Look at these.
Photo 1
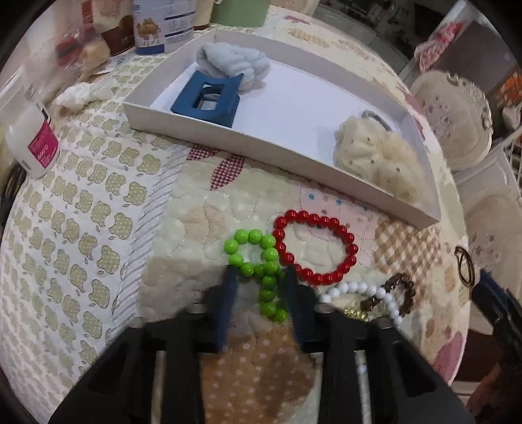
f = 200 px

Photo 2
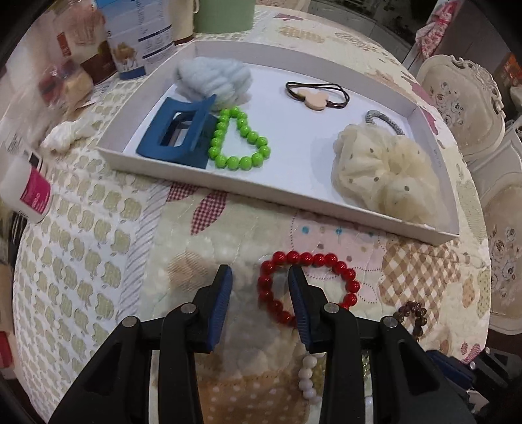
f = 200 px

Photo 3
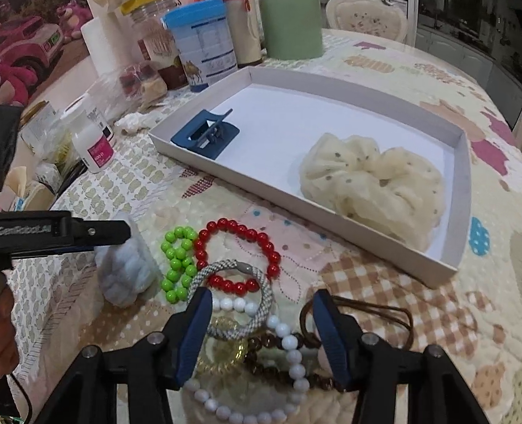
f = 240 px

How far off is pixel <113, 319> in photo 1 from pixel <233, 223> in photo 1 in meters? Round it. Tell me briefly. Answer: That's roughly 0.11 m.
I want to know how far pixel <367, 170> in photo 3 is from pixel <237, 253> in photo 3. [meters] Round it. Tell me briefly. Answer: Around 0.12 m, point to point.
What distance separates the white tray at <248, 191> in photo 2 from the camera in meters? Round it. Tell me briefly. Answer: Depth: 0.13 m.
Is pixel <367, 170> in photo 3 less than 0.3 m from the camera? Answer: Yes
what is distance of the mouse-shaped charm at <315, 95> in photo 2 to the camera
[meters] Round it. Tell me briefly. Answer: The camera is 0.19 m from the mouse-shaped charm at <315, 95> in photo 2.
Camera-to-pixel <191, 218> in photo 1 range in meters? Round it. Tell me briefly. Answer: 0.13 m from the camera.
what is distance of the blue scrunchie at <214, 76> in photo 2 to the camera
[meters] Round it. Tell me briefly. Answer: Its depth is about 0.14 m.
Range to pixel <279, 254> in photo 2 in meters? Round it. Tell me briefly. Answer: That's 0.13 m.
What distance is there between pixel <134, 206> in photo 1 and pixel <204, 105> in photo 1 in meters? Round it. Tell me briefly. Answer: My estimate is 0.11 m.
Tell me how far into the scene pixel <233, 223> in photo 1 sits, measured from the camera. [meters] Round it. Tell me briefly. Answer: Depth: 0.14 m.
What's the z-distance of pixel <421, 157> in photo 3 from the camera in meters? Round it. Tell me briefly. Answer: It's roughly 0.17 m from the lens.
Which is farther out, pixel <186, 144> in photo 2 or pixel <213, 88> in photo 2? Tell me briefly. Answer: pixel <213, 88> in photo 2
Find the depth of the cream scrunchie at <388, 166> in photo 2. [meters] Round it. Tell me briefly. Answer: About 0.14 m from the camera.
